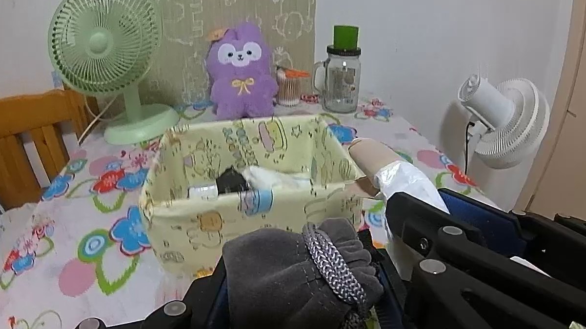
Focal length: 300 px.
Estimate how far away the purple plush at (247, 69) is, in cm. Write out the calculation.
Physical size ≈ 13.0 cm
Endpoints: (208, 74), (271, 67)
Apparent size = √((271 − 208)² + (74 − 67)²) = 63 px
Distance = focal length × physical size ÷ apparent size = 300 × 13.0 ÷ 63 = 61.9 cm
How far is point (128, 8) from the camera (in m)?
0.358
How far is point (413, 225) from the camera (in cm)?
11.0
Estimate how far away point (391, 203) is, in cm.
13.2
